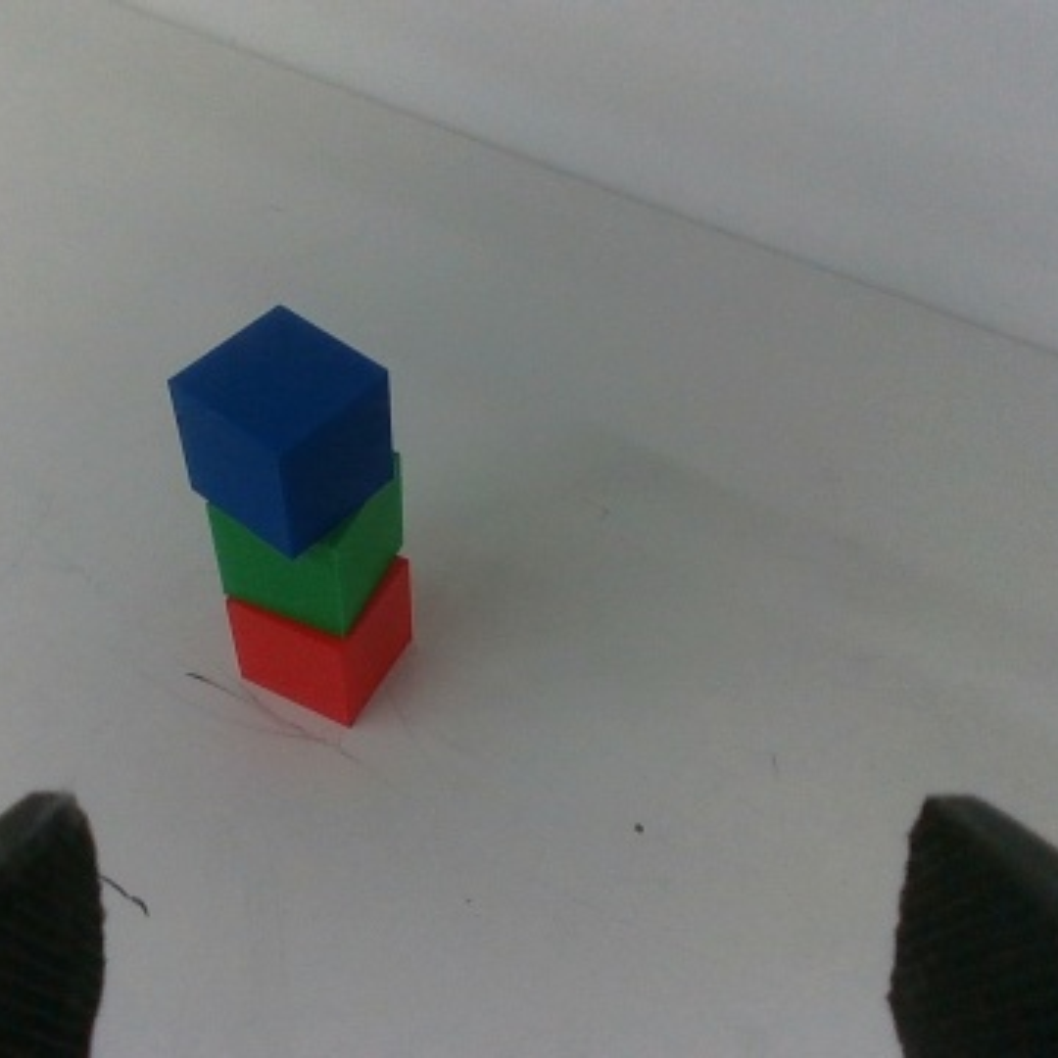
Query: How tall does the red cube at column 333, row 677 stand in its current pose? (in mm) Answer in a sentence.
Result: I'd say 50 mm.
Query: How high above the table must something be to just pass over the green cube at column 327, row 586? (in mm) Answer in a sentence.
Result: It reaches 101 mm.
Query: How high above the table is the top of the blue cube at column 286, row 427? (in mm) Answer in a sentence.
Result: It reaches 155 mm.
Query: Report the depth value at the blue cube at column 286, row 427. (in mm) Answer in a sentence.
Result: Its depth is about 402 mm.
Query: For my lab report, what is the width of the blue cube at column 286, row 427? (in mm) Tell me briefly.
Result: 72 mm wide.
